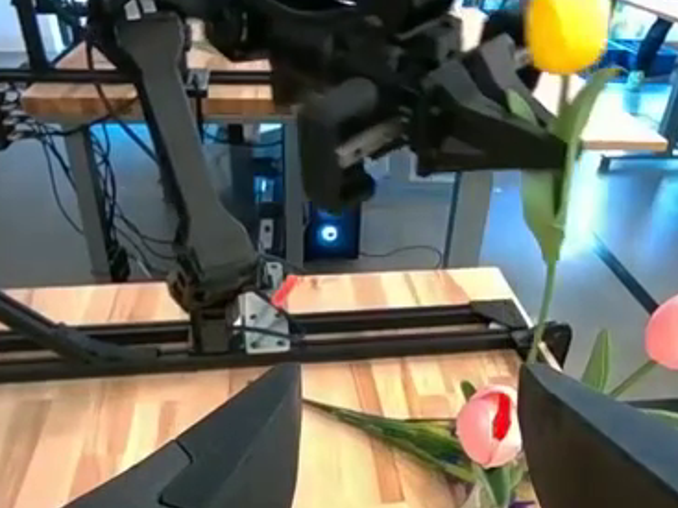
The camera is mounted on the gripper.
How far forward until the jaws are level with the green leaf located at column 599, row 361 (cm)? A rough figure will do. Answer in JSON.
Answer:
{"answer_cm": 21}
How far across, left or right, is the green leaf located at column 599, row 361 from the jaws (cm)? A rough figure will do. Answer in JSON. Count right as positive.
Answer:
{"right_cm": 12}
